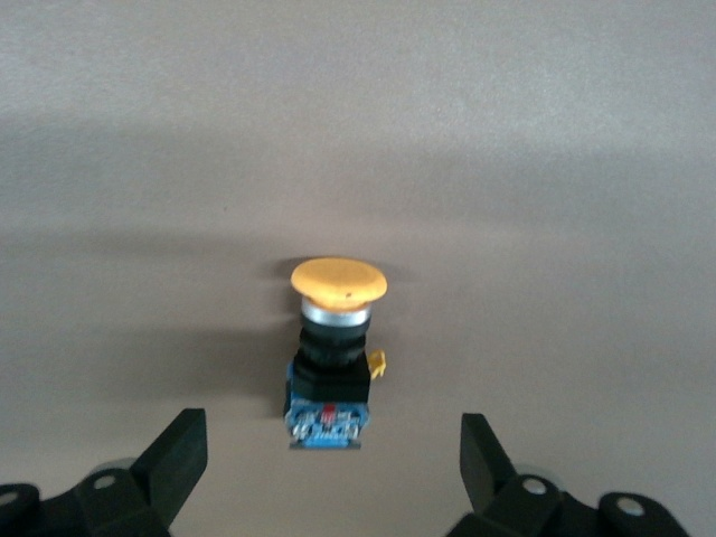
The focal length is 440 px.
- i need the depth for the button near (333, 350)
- 17.3 cm.
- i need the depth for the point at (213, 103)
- 16.7 cm.
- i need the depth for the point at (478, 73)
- 17.7 cm.
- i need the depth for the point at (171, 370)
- 19.9 cm.
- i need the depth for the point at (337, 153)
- 17.9 cm.
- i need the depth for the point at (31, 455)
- 20.3 cm.
